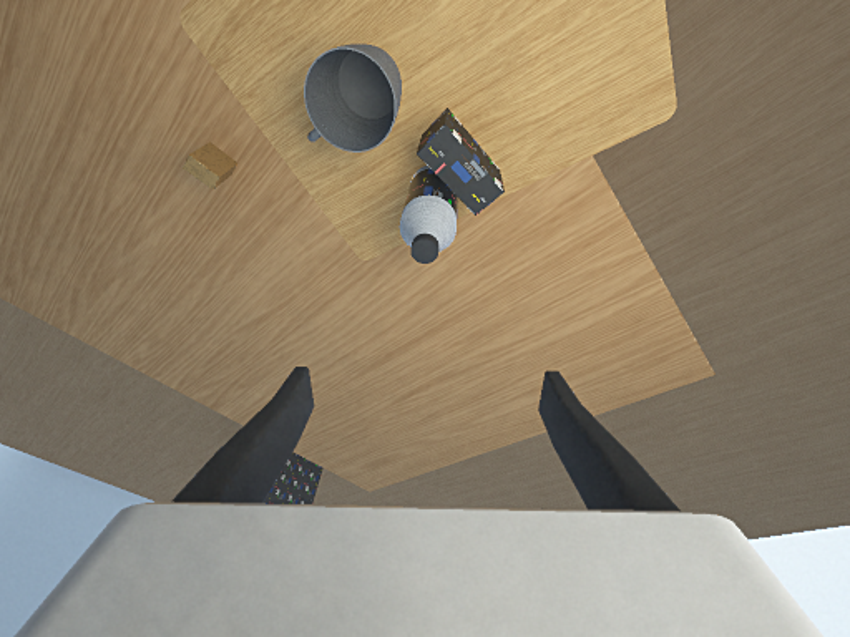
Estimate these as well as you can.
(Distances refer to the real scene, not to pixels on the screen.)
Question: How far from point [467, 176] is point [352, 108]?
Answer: 17 centimetres.

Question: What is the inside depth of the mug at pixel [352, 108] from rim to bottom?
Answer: 10 centimetres.

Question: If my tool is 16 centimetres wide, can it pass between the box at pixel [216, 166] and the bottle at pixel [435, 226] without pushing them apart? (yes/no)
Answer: Yes.

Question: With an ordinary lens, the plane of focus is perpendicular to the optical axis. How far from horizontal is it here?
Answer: 42 degrees.

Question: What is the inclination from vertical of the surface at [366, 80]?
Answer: 90 degrees.

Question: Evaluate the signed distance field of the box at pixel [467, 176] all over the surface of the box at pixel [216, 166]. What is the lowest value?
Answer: 26 centimetres.

